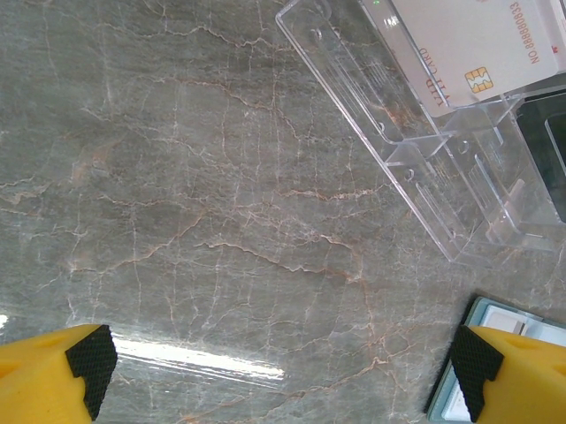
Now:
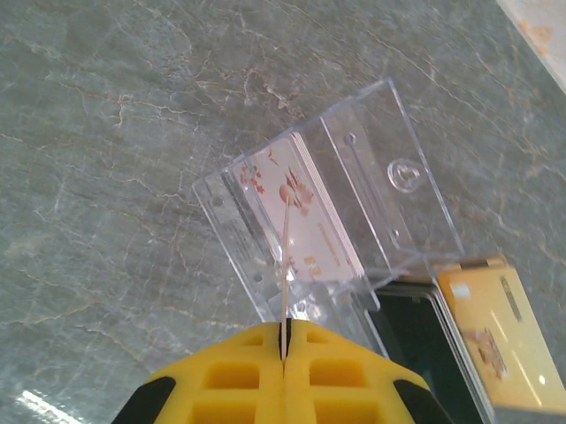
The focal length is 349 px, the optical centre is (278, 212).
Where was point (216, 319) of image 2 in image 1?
[343, 190]
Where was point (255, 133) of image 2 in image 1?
out of view
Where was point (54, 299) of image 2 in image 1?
[157, 222]
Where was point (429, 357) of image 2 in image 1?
out of view
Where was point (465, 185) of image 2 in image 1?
out of view
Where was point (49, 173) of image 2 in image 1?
[78, 45]
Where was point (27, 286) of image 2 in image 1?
[118, 216]
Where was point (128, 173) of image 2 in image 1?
[189, 19]
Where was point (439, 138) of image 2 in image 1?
out of view
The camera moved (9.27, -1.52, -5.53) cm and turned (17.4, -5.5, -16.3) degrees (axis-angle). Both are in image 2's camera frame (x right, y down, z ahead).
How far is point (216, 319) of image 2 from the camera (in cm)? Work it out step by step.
Match in image 1: (343, 190)
Lens distortion: small
Without the rotation = (343, 190) rotated by (-17.4, 5.5, 16.3) degrees = (369, 323)
Parallax in x = 369 - 216 = 153 px
Pixels from centre = 369 - 278 = 91 px
Depth = (focal length * move right - pixels from centre * move ahead) / parallax = (349 * 9.27 - 91 * (-5.53)) / 153 = (3235.23 - (-503.23)) / 153 = 3738.46 / 153 = 24.4 cm
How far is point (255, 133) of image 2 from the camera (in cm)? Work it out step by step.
Match in image 1: out of view, so can't triangulate
Estimated depth ~ 25.0 cm
